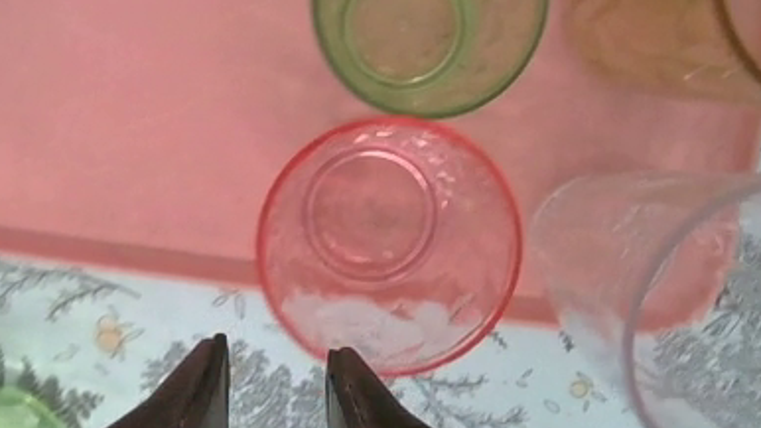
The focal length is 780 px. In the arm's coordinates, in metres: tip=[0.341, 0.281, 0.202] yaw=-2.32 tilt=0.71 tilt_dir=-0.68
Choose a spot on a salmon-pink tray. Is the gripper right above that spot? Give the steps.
Salmon-pink tray: at (81, 71)
Where the gripper would land: (308, 234)
Offset right in the image ≈ -0.095 m
Offset up in the image ≈ 0.069 m
Image right, in the arm's axes = (cos(yaw), sin(yaw)) = (cos(-2.32), sin(-2.32)) = (-0.681, -0.732)
Image up, in the arm's axes = (-sin(yaw), cos(yaw)) = (0.732, -0.681)
Move = offset right · image right + offset up · image up = -0.095 · (-0.681, -0.732) + 0.069 · (0.732, -0.681) = (0.115, 0.023) m
New position = tip + move = (0.341, 0.281) + (0.115, 0.023) = (0.456, 0.304) m
Length of the move = √(0.115² + 0.023²) = 0.117 m
Lined up (within 0.02 m)? 0.117 ≥ 0.02, so no
